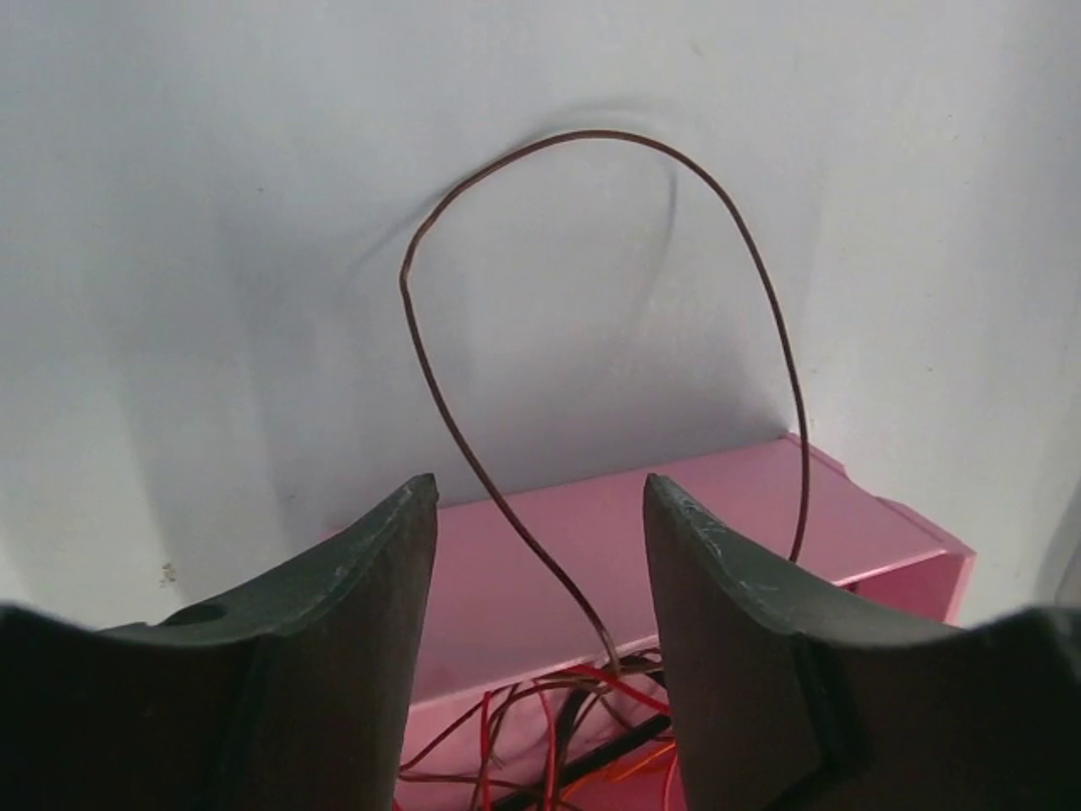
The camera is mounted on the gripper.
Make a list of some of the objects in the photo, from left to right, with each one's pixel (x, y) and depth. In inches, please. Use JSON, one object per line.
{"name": "black cable", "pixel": [566, 720], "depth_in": 9.8}
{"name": "black cable", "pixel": [642, 734], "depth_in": 10.3}

